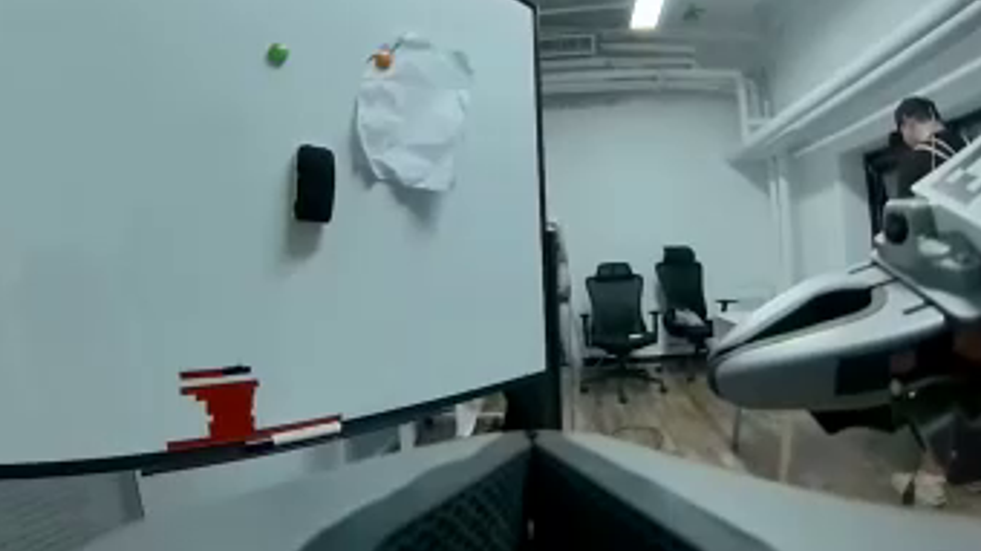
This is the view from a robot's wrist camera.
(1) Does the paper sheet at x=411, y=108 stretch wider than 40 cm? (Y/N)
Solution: N
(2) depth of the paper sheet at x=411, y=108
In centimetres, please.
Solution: 71.4
